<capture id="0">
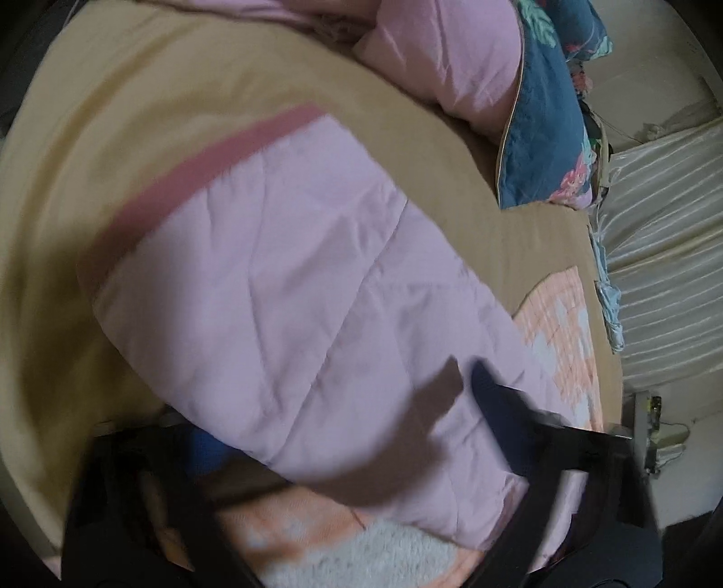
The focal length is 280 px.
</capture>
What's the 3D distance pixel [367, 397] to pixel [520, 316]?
9.7 inches
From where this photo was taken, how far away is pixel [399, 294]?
5.1 inches
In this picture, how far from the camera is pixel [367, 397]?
4.2 inches
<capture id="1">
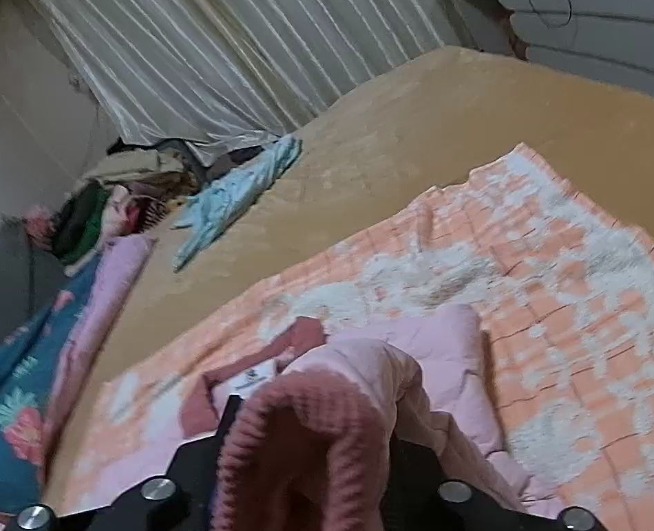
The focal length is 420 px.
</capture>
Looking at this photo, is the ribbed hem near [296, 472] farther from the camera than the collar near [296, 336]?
no
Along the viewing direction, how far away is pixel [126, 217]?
78.2 inches
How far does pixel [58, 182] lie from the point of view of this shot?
104.1 inches
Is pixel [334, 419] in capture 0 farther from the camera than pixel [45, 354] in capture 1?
no
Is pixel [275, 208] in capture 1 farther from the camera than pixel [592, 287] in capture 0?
yes
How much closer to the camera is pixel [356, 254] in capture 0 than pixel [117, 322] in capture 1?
42.2 inches
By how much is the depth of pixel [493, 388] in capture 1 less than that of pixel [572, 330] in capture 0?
2.1 inches
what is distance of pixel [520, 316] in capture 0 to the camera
10.9 inches
